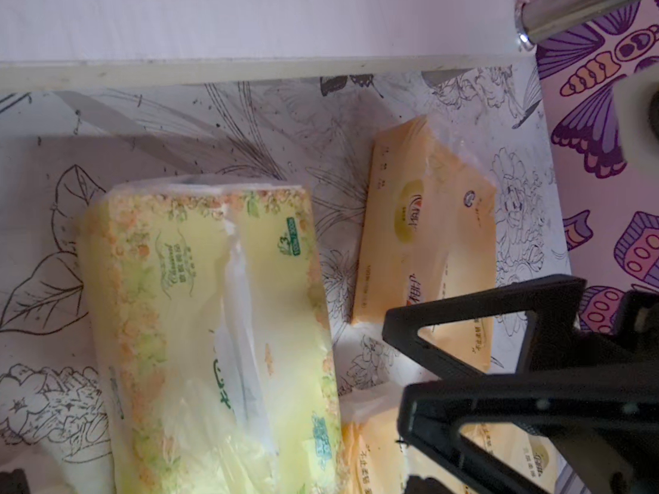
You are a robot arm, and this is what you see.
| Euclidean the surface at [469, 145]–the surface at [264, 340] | 0.313 metres |
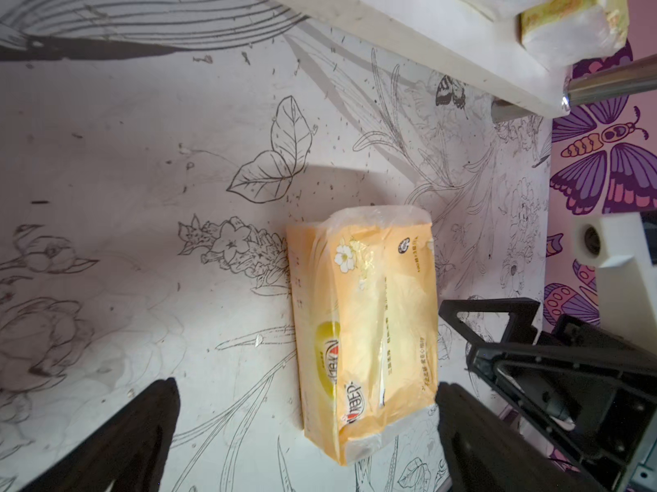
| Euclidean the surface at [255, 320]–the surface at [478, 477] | 0.109 metres |
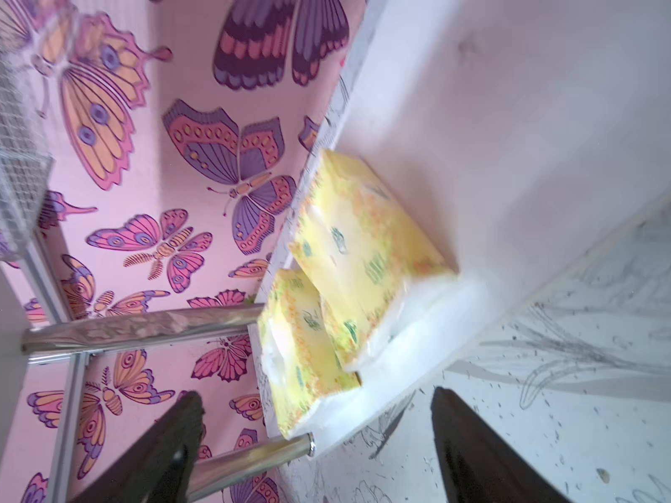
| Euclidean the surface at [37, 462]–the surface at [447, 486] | 0.820 metres |
